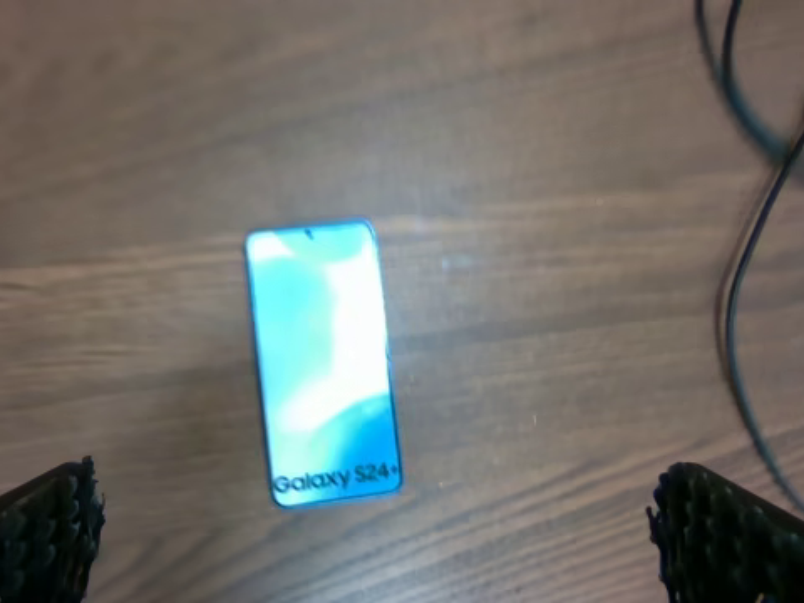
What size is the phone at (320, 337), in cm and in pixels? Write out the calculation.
Actual size ≈ 15.8 cm
Edge pixels: (309, 225), (337, 502)
Size in the image = √((337 − 309)² + (502 − 225)²) = 278 px
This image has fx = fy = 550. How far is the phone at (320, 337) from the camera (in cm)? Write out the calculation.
Distance from the camera = focal length × actual size ÷ size in the image = 550 × 15.8 ÷ 278 = 31.3 cm
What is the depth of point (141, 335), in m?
0.31
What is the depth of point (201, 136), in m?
0.32
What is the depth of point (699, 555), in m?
0.08
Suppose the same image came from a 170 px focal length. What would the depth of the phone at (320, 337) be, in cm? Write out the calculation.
Distance from the camera = focal length × actual size ÷ size in the image = 170 × 15.8 ÷ 278 = 9.7 cm
